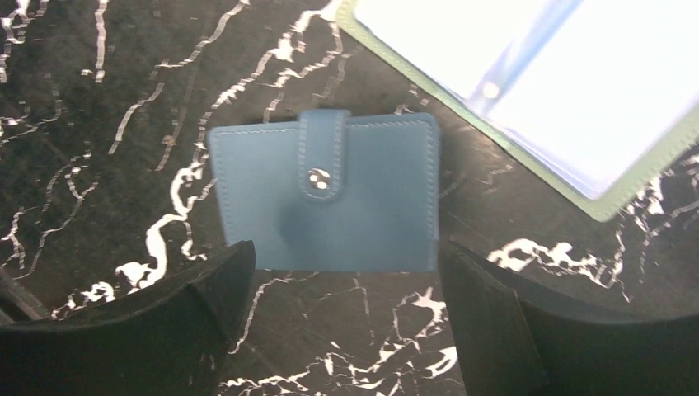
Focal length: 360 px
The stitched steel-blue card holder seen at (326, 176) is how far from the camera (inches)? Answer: 6.3 inches
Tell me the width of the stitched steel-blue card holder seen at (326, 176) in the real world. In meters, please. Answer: 0.105 meters
